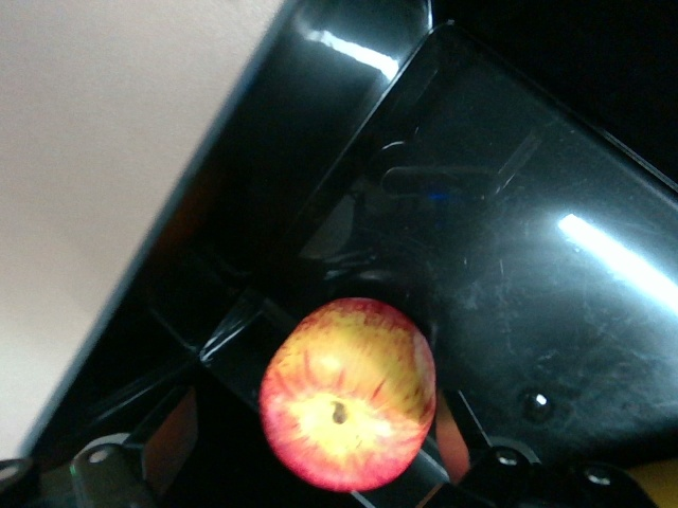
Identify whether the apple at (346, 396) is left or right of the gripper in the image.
right

